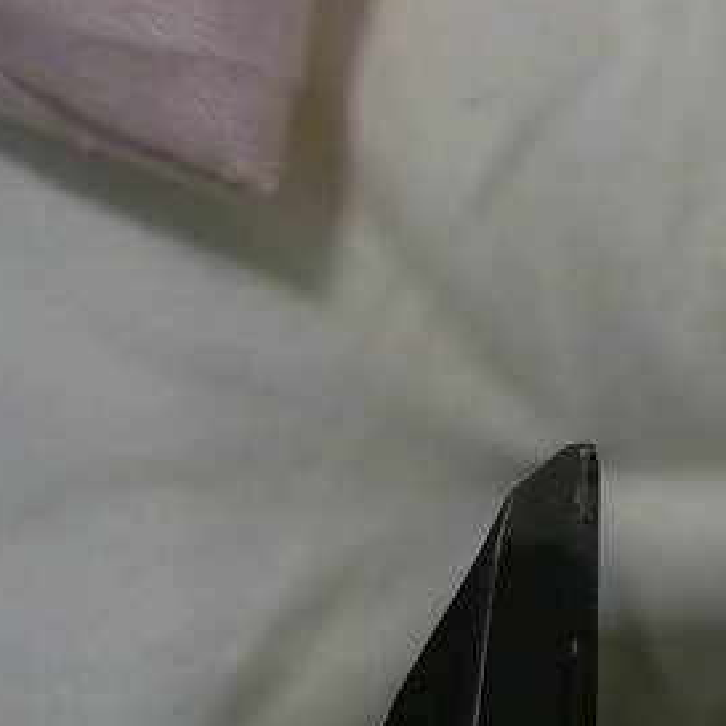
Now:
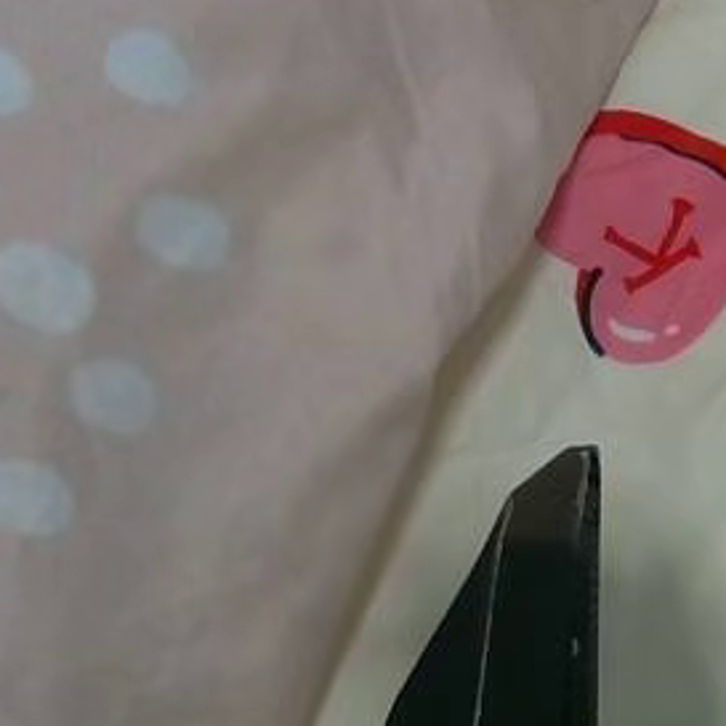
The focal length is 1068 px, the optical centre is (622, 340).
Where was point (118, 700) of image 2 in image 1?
out of view
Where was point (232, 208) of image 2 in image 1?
out of view
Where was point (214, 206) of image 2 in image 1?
out of view
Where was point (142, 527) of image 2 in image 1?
out of view
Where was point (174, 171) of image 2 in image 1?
out of view
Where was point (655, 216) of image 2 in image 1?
out of view
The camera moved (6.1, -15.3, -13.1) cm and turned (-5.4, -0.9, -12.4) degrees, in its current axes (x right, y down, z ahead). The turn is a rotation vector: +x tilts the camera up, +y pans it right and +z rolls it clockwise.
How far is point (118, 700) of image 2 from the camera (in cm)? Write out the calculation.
Same point in image 1: out of view, so can't triangulate
Estimated depth ≈ 19.7 cm
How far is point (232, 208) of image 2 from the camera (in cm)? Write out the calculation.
Same point in image 1: out of view, so can't triangulate
Estimated depth ≈ 19.7 cm
